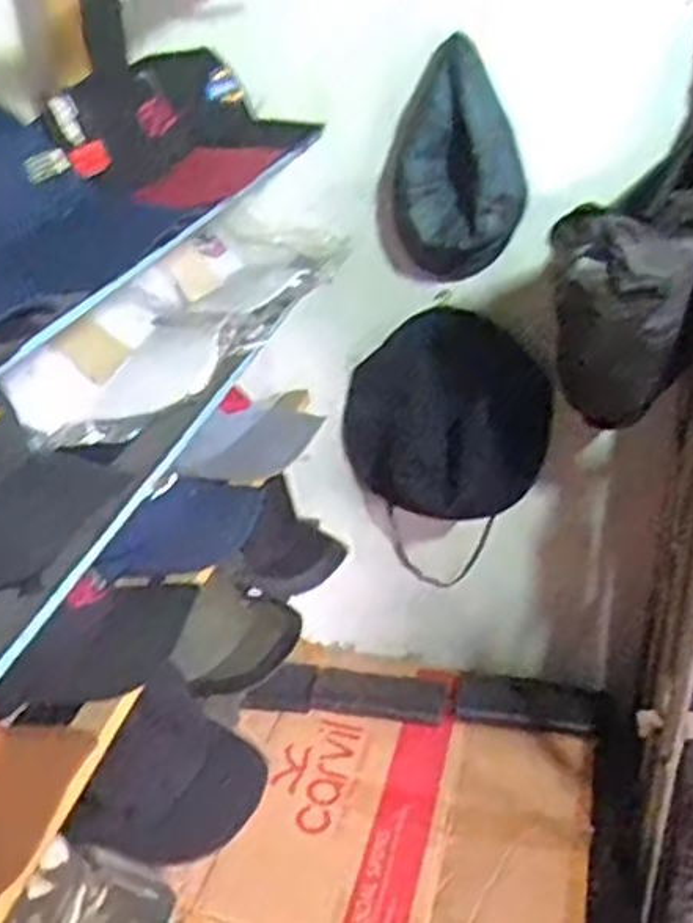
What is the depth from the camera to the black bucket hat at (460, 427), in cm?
122.0
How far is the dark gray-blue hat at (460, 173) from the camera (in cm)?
107.3
